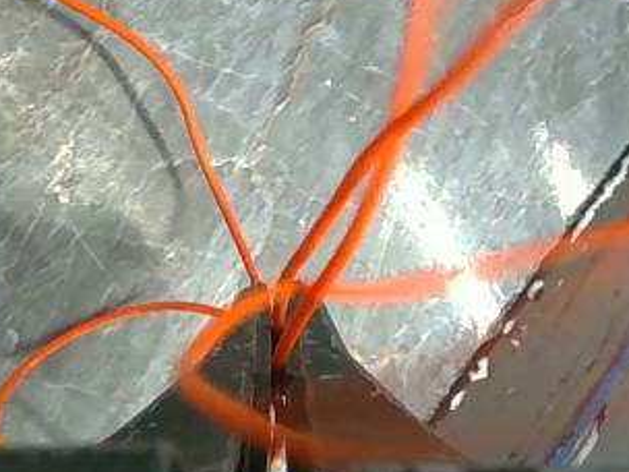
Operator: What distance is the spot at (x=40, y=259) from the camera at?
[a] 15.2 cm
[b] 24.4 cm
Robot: a
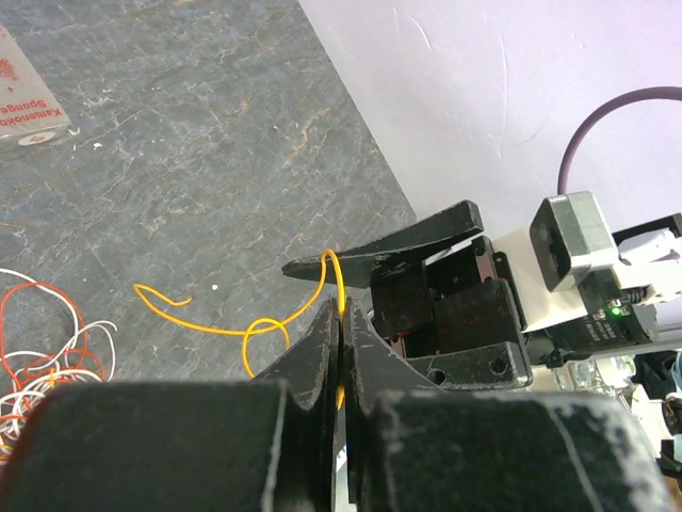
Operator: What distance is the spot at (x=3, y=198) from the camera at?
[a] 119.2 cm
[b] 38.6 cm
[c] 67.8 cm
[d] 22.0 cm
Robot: b
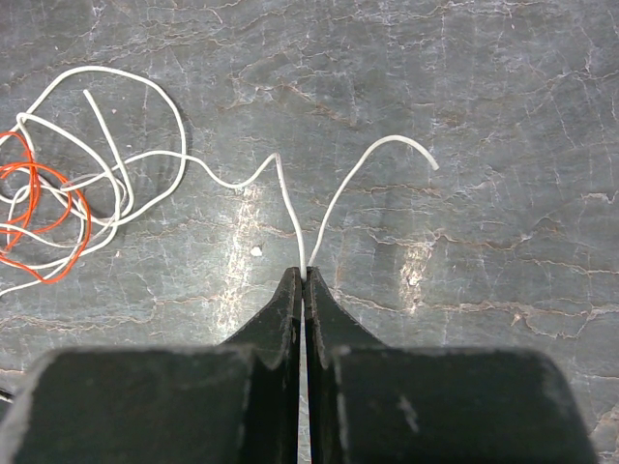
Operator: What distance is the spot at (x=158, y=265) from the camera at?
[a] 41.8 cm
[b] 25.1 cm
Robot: b
